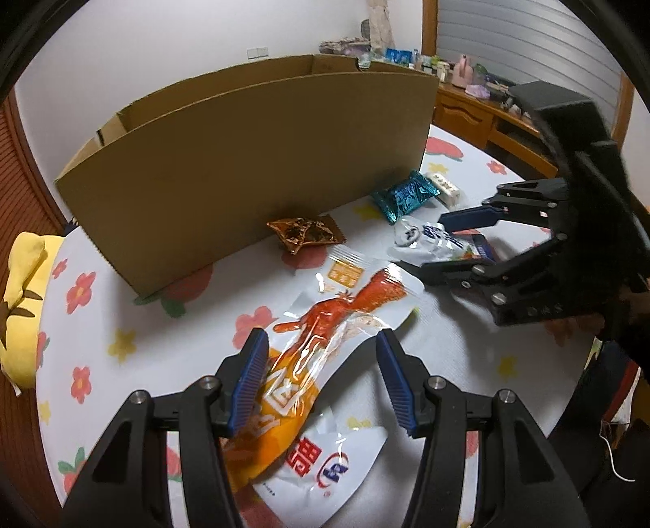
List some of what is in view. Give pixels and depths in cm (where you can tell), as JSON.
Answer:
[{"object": "big open cardboard box", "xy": [252, 162], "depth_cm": 14.3}, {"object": "wooden sideboard", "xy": [479, 118], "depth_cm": 90.1}, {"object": "white pouch", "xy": [325, 466], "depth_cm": 8.5}, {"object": "table", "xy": [466, 358], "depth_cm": 13.5}, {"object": "yellow plush", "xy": [20, 293]}]

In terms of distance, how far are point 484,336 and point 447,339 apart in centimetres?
3.1

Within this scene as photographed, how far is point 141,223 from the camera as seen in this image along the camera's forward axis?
0.410 feet

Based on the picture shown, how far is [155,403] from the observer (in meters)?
0.062

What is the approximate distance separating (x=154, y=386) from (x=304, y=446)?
0.355 feet

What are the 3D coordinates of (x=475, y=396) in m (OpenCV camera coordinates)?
(0.053, 0.045, 0.067)

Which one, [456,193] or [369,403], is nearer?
[369,403]

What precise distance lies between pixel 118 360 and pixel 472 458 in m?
0.250

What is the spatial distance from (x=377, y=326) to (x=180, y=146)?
0.147 m

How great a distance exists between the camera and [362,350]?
0.469 feet

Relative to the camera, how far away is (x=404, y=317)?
13.8 centimetres

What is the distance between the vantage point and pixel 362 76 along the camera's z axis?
131 mm

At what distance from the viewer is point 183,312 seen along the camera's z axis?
16.0cm

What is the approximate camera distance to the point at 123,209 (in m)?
0.110

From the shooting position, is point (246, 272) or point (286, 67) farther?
point (286, 67)

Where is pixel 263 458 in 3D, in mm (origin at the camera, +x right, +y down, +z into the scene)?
(-27, 84, 86)

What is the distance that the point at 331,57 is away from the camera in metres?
0.254

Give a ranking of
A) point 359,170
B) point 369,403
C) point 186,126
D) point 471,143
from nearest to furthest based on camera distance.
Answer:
point 186,126 < point 369,403 < point 359,170 < point 471,143
